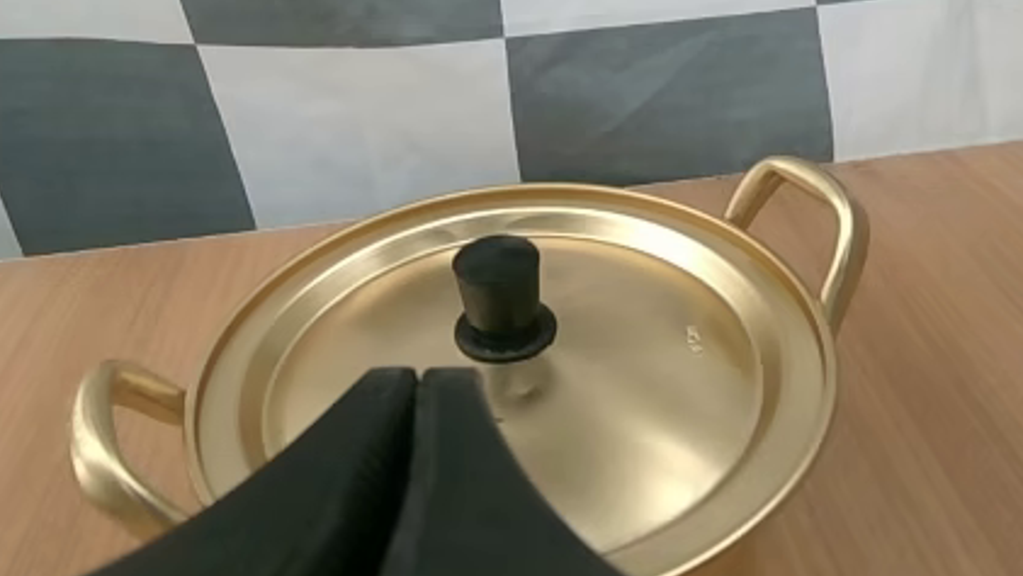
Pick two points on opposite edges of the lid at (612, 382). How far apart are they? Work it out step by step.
Real size ≈ 16.6 cm
Edges: (241, 311), (826, 424)
Size in the image = √((826 - 241)² + (424 - 311)²) = 596 px
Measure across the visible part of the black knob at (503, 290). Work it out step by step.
Real size ≈ 3.2 cm
Edges: (502, 236), (506, 360)
Size in the image = √((506 - 502)² + (360 - 236)²) = 124 px
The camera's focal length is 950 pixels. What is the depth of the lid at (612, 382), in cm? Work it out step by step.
Distance = focal length · real size / size in the image = 950 · 16.6 / 596 = 26.5 cm
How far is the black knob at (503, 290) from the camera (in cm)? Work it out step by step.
Distance = focal length · real size / size in the image = 950 · 3.2 / 124 = 24.5 cm
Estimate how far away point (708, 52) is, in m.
0.466
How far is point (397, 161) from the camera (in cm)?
48.4
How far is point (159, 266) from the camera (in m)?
0.441
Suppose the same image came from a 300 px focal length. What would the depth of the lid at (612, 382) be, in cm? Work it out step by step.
Distance = focal length · real size / size in the image = 300 · 16.6 / 596 = 8.4 cm
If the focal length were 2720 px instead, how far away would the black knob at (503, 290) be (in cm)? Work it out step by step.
Distance = focal length · real size / size in the image = 2720 · 3.2 / 124 = 70.2 cm
